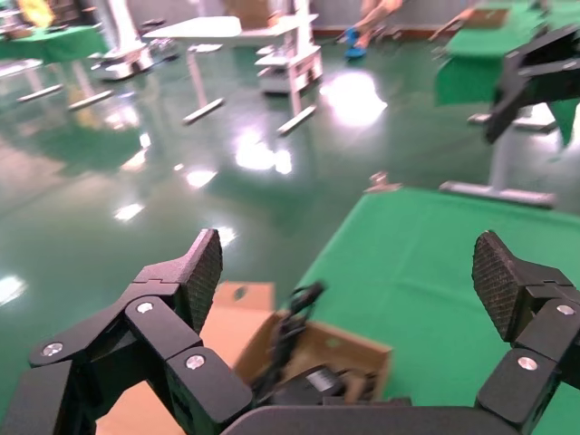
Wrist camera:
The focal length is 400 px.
Any box in view?
Yes
